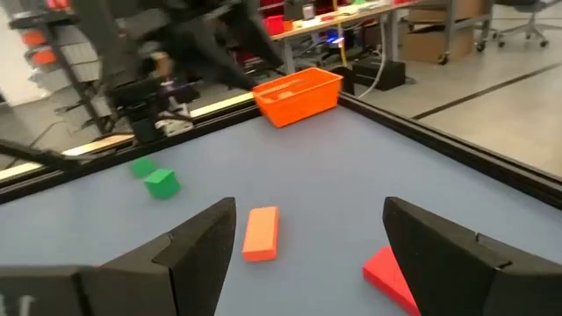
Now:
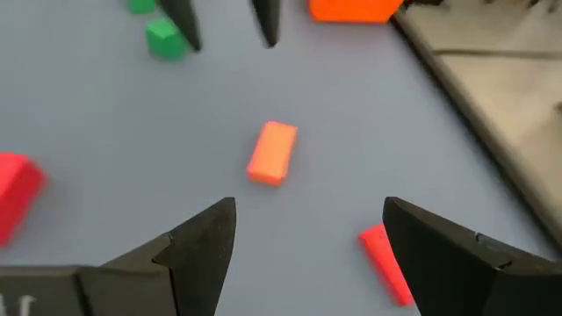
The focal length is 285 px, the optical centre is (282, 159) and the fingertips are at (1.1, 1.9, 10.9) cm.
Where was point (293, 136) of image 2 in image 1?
[275, 213]
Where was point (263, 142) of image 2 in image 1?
[250, 227]
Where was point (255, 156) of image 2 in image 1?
[246, 240]
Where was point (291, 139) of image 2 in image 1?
[274, 215]
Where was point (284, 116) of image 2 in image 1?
[266, 203]
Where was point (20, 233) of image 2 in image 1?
out of view
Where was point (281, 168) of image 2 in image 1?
[271, 240]
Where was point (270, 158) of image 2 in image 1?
[258, 237]
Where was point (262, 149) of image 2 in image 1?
[250, 232]
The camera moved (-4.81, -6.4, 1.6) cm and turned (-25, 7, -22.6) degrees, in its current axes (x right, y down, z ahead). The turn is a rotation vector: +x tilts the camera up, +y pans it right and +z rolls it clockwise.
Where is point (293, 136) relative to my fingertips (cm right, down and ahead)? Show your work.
In image 1: (275, 213)
Lens distortion: small
Without the rotation = (275, 213) rotated by (25, -7, 22.6) degrees = (244, 75)
Shift in y = 75 - 136 = -61 px
Pixels from centre = 75 - 159 = -84 px
Depth = (focal length × move down - pixels from centre × move ahead) / shift = (285 × (-6.4) - (-84) × 1.6) / (-61) = (-1824 - (-134.4)) / (-61) = -1689.6 / (-61) = 27.7 cm
Right of the camera = (x - centre x) × depth / focal length = (293 - 282) × 27.7 / 285 = 1.1 cm
Down from the camera = (y - centre y) × depth / focal length = (136 - 159) × 27.7 / 285 = -2.2 cm
Offset = (right, down, depth) - fingertips = (1.1, -2.2, 27.7) - (1.1, 1.9, 10.9) = (0.0, -4.1, 16.8) cm
Is that point where the fingertips would close? no
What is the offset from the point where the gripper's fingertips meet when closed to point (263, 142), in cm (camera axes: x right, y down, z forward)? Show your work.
In image 1: (250, 227)
Lens distortion: small
Without the rotation = (250, 227) rotated by (25, -7, 22.6) degrees = (215, 78)
Shift in y = 78 - 142 = -64 px
Pixels from centre = 78 - 159 = -81 px
Depth = (focal length × move down - pixels from centre × move ahead) / shift = (285 × (-6.4) - (-81) × 1.6) / (-64) = (-1824 - (-129.6)) / (-64) = -1694.4 / (-64) = 26.5 cm
Right of the camera = (x - centre x) × depth / focal length = (263 - 282) × 26.5 / 285 = -1.8 cm
Down from the camera = (y - centre y) × depth / focal length = (142 - 159) × 26.5 / 285 = -1.6 cm
Offset = (right, down, depth) - fingertips = (-1.8, -1.6, 26.5) - (1.1, 1.9, 10.9) = (-2.9, -3.5, 15.6) cm
Is that point where the fingertips would close? no
